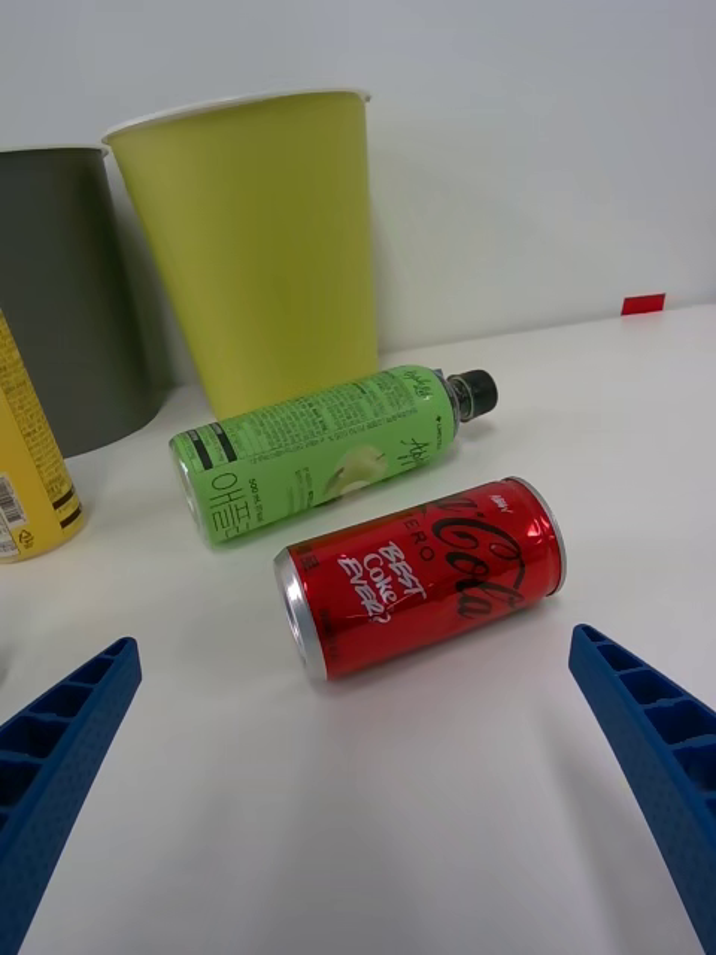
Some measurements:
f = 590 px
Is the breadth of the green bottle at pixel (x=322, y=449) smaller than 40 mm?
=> no
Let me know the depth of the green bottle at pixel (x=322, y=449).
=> approx. 320 mm
